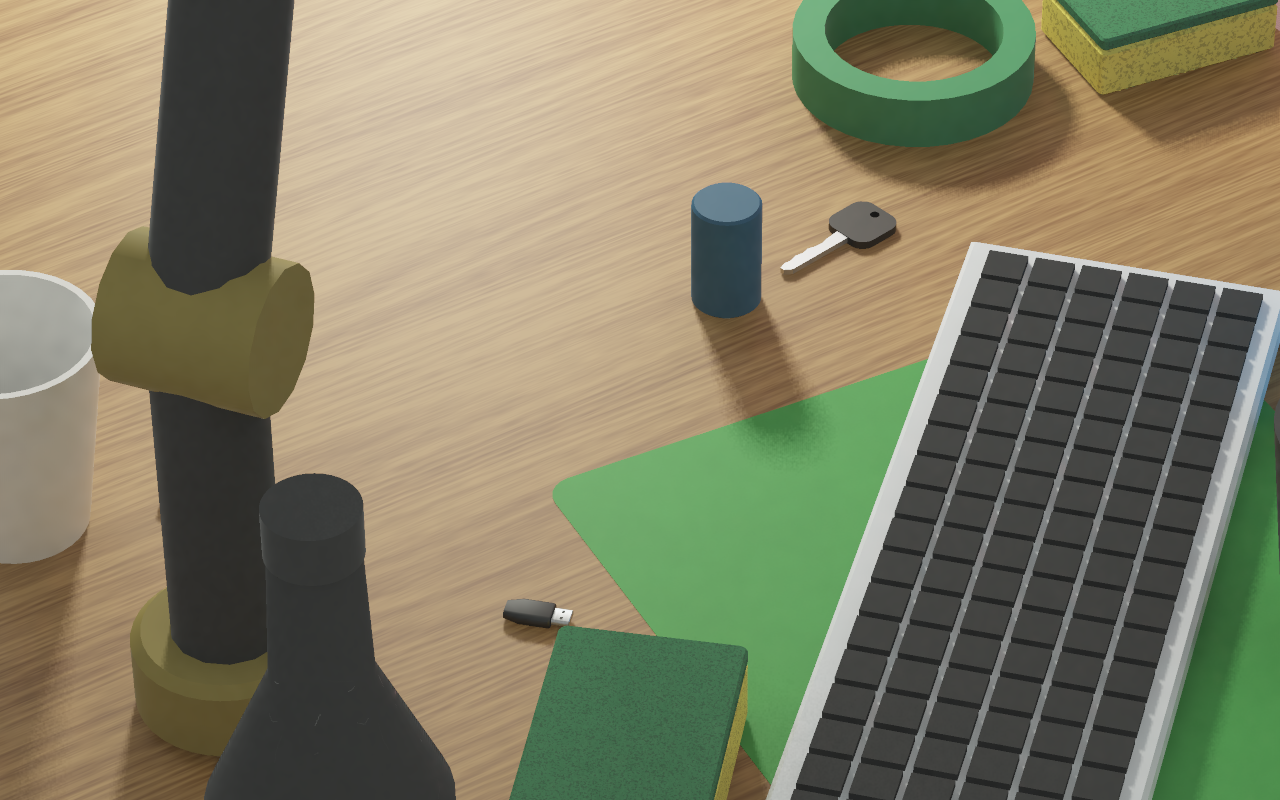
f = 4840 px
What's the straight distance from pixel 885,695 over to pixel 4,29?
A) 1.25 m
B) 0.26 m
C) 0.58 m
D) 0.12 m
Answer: C) 0.58 m
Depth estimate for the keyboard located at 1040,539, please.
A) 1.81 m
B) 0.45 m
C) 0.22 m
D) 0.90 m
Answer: A) 1.81 m
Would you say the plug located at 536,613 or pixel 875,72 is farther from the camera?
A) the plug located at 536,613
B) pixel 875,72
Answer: B) pixel 875,72
